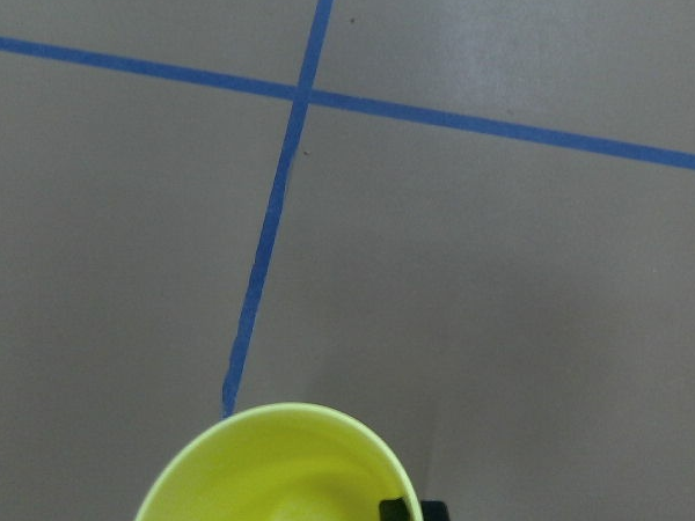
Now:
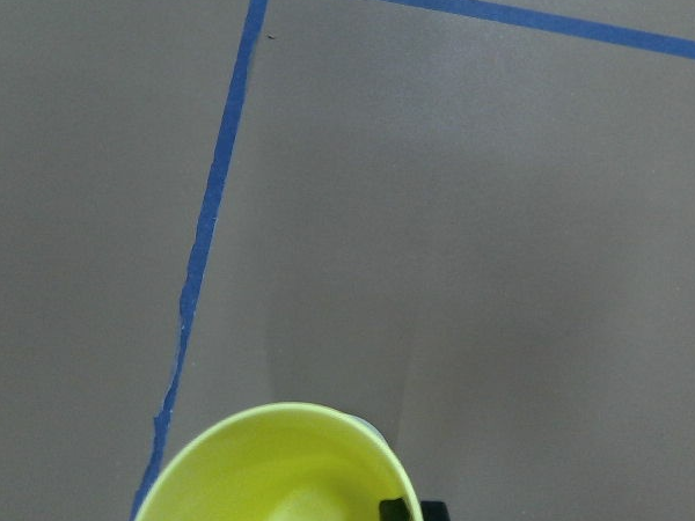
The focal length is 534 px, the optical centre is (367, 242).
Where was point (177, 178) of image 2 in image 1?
[222, 278]
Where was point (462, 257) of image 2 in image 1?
[480, 351]
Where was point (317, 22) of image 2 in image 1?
[348, 139]
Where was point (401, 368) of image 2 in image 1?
[425, 456]
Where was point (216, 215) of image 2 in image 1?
[256, 312]
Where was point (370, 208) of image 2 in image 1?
[395, 305]
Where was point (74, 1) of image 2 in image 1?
[136, 123]
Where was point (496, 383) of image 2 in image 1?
[514, 471]
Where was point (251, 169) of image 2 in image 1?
[288, 270]
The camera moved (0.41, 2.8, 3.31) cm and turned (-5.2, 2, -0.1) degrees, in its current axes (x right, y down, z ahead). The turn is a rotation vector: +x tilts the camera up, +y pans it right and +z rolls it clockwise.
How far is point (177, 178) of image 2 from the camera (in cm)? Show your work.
Same point in image 1: (222, 278)
Lens distortion: small
Without the rotation = (222, 278) rotated by (5.2, -2, 0.1) degrees = (202, 229)
Disparity in y = 229 - 178 = 51 px
Pixels from centre = 229 - 242 = -13 px
Depth = (focal length * move down - pixels from centre * move ahead) / disparity = (534 * 2.8 - (-13) * 3.31) / 51 = (1495.2 - (-43.03)) / 51 = 1538.23 / 51 = 30.2 cm
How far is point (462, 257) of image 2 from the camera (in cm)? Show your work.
Same point in image 1: (480, 351)
Lens distortion: small
Without the rotation = (480, 351) rotated by (5.2, -2, 0.1) degrees = (459, 301)
Disparity in y = 301 - 257 = 44 px
Pixels from centre = 301 - 242 = 59 px
Depth = (focal length * move down - pixels from centre * move ahead) / disparity = (534 * 2.8 - 59 * 3.31) / 44 = (1495.2 - 195.29) / 44 = 1299.91 / 44 = 29.5 cm
